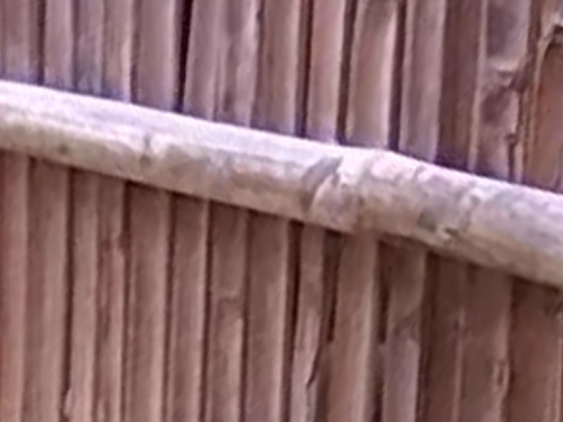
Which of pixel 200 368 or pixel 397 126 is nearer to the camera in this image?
pixel 397 126

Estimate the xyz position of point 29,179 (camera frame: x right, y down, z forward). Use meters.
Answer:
(-0.209, -0.027, 1.229)

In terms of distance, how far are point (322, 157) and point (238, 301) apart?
0.560ft

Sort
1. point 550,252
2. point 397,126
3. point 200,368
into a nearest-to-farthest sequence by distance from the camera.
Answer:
point 550,252 → point 397,126 → point 200,368

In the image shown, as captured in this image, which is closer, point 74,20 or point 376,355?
point 376,355

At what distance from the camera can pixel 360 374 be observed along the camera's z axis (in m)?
1.094

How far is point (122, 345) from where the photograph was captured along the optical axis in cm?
121.6

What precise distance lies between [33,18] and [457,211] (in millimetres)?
450

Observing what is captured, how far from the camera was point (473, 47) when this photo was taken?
1009mm

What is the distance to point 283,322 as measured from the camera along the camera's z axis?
1109mm

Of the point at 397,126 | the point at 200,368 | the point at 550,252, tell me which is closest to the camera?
the point at 550,252

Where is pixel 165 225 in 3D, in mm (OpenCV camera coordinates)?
(-91, 11, 1155)

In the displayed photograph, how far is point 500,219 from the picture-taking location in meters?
0.941

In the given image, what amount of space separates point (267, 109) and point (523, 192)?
0.801 ft

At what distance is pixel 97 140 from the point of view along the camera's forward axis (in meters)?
1.121

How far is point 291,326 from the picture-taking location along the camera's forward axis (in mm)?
1106

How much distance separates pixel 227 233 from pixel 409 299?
16.8cm

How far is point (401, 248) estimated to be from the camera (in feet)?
3.253

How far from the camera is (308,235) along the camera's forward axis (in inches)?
41.52

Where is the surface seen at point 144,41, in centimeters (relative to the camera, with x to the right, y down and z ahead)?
(-10.9, -13.4, 116.9)

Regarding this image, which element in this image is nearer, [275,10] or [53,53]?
[275,10]

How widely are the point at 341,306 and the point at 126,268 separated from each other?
20.8cm

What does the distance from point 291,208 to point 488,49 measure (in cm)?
17.5
